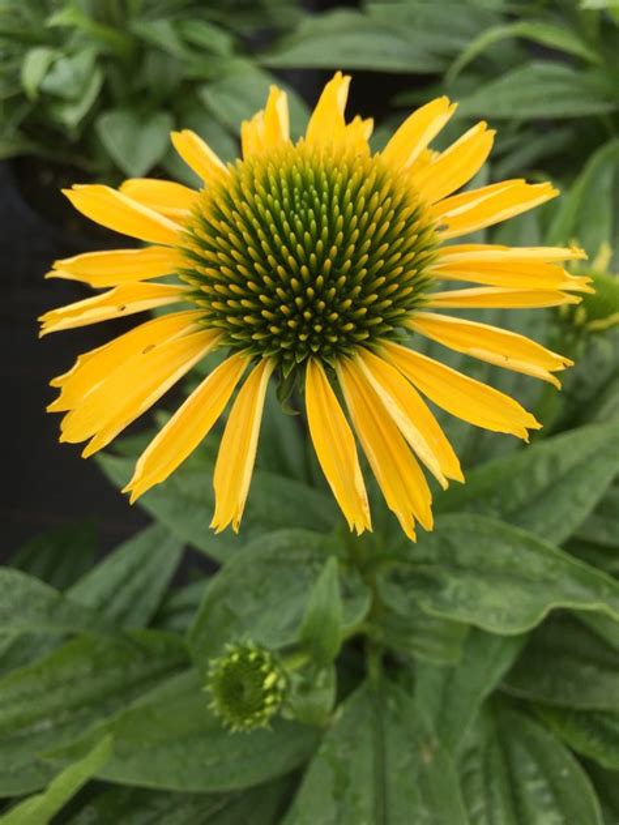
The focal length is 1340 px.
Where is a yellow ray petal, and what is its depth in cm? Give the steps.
Location: (387, 452)
Endpoints: (342, 358), (426, 529)
Size in pixels = √((426 − 342)² + (529 − 358)²) = 191 px
True size ≈ 3.0 cm
Depth = focal length × true size ÷ size in pixels = 1340 × 3.0 ÷ 191 = 21.0 cm
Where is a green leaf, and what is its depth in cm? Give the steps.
Location: (192, 744)
Endpoints: (46, 755), (312, 749)
Size in pixels = √((312 − 46)² + (755 − 749)²) = 266 px
True size ≈ 5.4 cm
Depth = focal length × true size ÷ size in pixels = 1340 × 5.4 ÷ 266 = 27.2 cm
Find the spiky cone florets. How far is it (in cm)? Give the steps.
Location: (307, 253)
Endpoints: (182, 272), (435, 235)
Size in pixels = √((435 − 182)² + (272 − 235)²) = 256 px
True size ≈ 4.3 cm
Depth = focal length × true size ÷ size in pixels = 1340 × 4.3 ÷ 256 = 22.5 cm
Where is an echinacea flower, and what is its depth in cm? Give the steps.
Location: (312, 300)
Endpoints: (46, 332), (583, 253)
Size in pixels = √((583 − 46)² + (332 − 253)²) = 543 px
True size ≈ 9.1 cm
Depth = focal length × true size ÷ size in pixels = 1340 × 9.1 ÷ 543 = 22.5 cm
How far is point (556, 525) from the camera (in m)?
0.28
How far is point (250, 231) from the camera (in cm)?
23.0
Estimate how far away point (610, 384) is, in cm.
32.0
